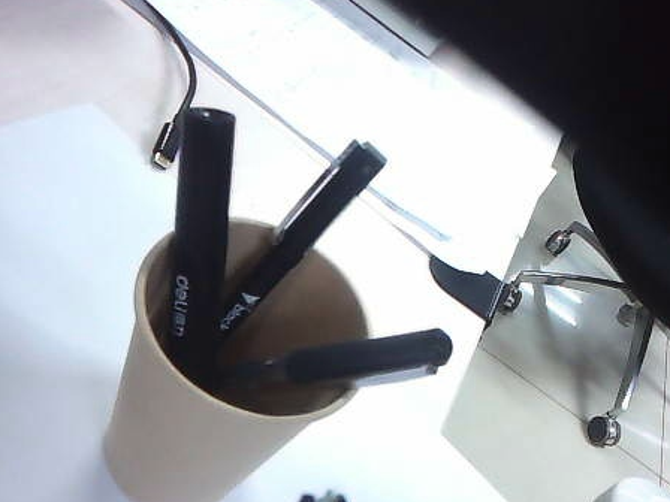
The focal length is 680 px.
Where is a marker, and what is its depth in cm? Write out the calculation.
Position in the image: (202, 226)
Edge pixels: (172, 244), (226, 248)
Size in pixels = sqrt((226 - 172)^2 + (248 - 244)^2) = 54 px
Actual size: about 1.5 cm
Distance from the camera = focal length * actual size / size in pixels = 680 * 1.5 / 54 = 18.9 cm
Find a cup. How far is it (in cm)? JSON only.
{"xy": [181, 445], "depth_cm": 20.2}
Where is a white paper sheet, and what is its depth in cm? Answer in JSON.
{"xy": [467, 169], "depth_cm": 50.8}
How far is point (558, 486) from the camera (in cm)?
136.4
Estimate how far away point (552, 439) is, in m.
1.440
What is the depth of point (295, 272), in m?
0.233
